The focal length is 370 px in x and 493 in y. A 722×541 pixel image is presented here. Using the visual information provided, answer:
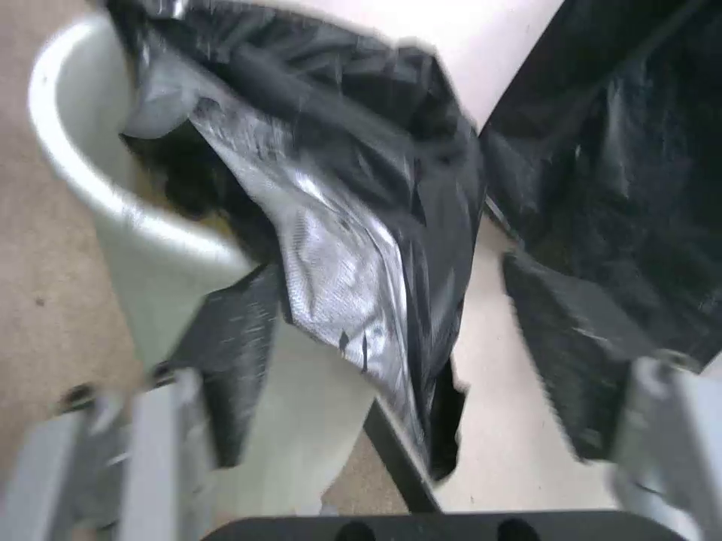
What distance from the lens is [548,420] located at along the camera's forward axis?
0.511 meters

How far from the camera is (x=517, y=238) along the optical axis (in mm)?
475
